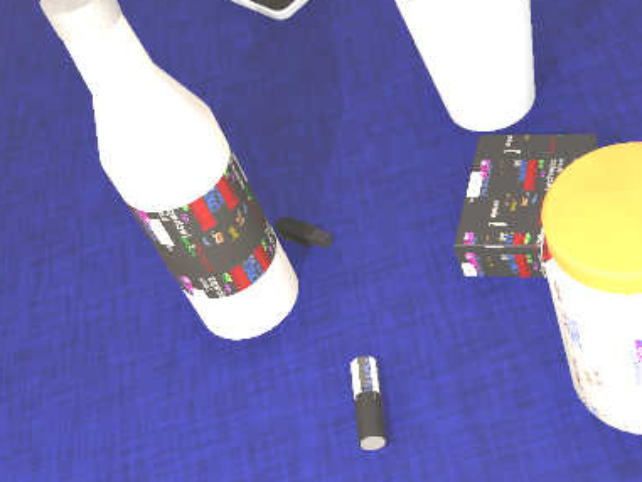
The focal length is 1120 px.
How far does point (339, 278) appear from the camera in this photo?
66.7 cm

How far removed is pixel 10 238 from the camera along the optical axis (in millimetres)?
775

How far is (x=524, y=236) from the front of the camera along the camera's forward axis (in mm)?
607

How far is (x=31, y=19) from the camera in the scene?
0.939m

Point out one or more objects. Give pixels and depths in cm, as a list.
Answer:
- cup (474,36): 63.6 cm

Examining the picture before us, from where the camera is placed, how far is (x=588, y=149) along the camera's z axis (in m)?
0.634

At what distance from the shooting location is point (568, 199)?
48.1cm

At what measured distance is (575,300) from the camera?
18.70 inches

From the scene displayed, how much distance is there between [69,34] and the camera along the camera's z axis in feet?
1.680
